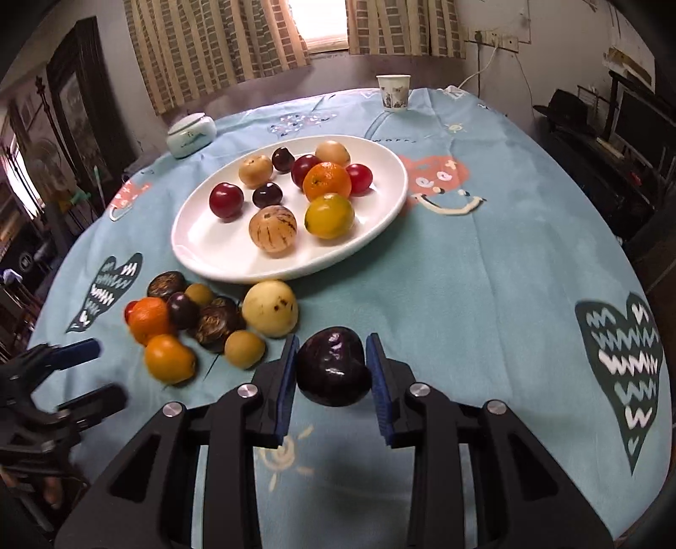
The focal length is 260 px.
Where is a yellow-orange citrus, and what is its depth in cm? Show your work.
Location: (330, 216)
Edge pixels: (308, 206), (352, 227)
Size in pixels = √((352 - 308)² + (227 - 206)²) = 49 px
True size ≈ 3.9 cm
Distance from the camera = focal length · true size / size in pixels = 260 · 3.9 / 49 = 20.7 cm
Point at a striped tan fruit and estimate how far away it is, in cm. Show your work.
Location: (273, 229)
Edge pixels: (258, 247), (292, 213)
Size in pixels = √((292 - 258)² + (247 - 213)²) = 48 px
True size ≈ 3.9 cm
Distance from the camera = focal length · true size / size in pixels = 260 · 3.9 / 48 = 21.1 cm
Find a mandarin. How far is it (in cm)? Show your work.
Location: (328, 182)
Edge pixels: (302, 183), (350, 178)
Size in pixels = √((350 - 302)² + (183 - 178)²) = 48 px
True size ≈ 4.5 cm
Distance from the camera = focal length · true size / size in pixels = 260 · 4.5 / 48 = 24.4 cm
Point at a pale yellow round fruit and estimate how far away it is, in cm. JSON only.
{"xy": [271, 308], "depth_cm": 16.0}
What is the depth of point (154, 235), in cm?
30.7
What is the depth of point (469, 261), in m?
0.191
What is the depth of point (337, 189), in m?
0.226
